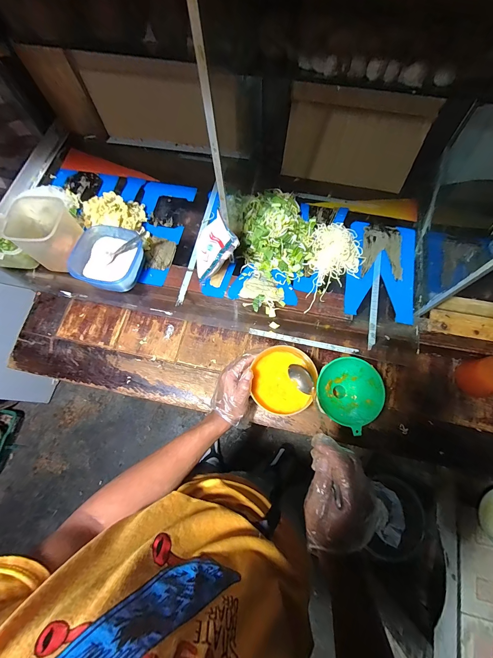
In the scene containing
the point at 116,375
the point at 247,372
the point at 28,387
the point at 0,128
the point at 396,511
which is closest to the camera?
the point at 247,372

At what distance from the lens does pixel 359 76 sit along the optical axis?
1.083 feet

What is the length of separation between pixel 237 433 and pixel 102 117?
52.19 inches

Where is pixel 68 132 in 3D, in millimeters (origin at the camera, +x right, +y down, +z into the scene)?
(-449, -495, 700)

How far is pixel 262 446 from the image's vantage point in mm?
1388

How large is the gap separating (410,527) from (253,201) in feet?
4.199

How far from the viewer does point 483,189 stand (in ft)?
1.956

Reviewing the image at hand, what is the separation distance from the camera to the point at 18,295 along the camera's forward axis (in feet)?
3.540

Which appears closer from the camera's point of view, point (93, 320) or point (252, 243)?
point (252, 243)

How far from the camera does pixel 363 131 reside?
1.810ft

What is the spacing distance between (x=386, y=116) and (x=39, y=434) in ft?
6.142

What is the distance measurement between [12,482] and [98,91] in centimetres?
170.0

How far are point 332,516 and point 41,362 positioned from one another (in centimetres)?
68.6

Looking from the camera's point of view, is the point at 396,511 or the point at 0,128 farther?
the point at 396,511

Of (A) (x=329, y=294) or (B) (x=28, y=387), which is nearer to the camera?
(A) (x=329, y=294)

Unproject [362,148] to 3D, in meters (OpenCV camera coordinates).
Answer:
(0.238, -0.371, 0.573)

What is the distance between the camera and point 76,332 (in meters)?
0.681

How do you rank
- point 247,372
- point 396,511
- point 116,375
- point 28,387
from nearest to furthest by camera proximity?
point 247,372, point 116,375, point 396,511, point 28,387

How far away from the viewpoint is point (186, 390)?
63.1 centimetres

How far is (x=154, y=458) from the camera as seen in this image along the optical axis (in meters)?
0.457

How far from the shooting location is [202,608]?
24.4cm

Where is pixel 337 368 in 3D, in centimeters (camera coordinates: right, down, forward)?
(16.7, 7.3, 51.1)

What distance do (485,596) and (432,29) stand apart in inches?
48.18
